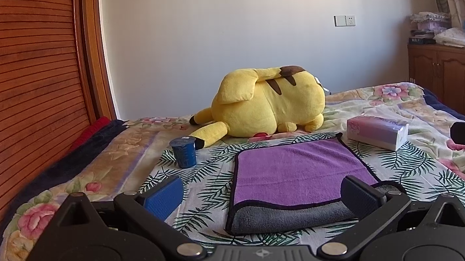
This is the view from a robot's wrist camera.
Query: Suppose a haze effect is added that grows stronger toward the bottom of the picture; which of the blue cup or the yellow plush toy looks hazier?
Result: the blue cup
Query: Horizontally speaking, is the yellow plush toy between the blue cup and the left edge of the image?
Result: no
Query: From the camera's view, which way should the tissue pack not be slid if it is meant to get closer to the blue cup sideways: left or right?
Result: right
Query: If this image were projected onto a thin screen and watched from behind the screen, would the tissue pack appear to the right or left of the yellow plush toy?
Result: left
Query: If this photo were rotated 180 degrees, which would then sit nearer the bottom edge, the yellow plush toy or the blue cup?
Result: the yellow plush toy
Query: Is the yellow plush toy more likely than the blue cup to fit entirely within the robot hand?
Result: no
